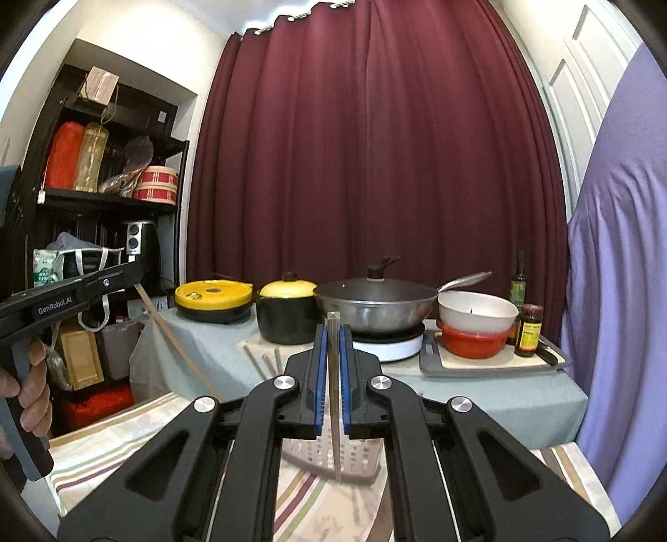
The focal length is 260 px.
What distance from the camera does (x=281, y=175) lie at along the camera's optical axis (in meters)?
1.144

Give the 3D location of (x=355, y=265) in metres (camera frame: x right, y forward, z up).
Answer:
(0.093, 1.097, 0.017)

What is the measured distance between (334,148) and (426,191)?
43.9cm

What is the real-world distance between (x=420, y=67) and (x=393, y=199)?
0.675 meters

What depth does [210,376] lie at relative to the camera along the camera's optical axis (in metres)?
0.638

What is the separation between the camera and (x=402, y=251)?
971mm

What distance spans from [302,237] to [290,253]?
97mm

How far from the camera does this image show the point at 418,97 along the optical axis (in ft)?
2.863

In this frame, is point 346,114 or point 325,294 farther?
point 346,114

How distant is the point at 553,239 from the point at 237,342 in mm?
1088

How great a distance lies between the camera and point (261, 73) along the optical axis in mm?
1098

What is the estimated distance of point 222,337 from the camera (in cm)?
72.3

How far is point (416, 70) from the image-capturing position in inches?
33.76

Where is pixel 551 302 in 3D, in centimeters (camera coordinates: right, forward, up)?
(74.6, 64.0, -11.2)

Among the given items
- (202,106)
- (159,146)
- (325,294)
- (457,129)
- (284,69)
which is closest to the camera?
(325,294)

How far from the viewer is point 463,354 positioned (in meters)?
0.552

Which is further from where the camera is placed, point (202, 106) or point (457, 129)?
point (202, 106)
